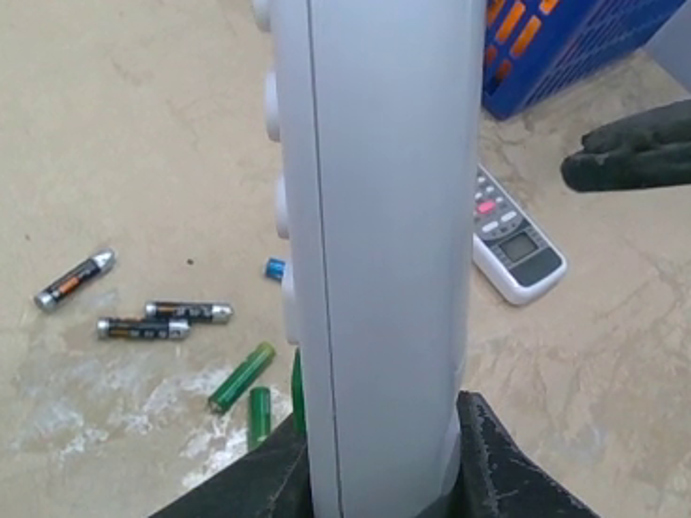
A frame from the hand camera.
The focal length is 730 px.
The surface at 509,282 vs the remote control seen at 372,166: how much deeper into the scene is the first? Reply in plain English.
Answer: I'd say 38.2 centimetres.
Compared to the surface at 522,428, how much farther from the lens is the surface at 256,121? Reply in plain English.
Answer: by 7.6 centimetres
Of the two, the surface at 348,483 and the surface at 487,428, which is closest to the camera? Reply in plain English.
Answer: The surface at 348,483 is nearer the lens.
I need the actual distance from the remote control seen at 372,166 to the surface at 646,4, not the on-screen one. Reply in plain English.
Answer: Just about 54.8 centimetres.
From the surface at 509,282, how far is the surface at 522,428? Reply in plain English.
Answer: About 9.3 centimetres apart.
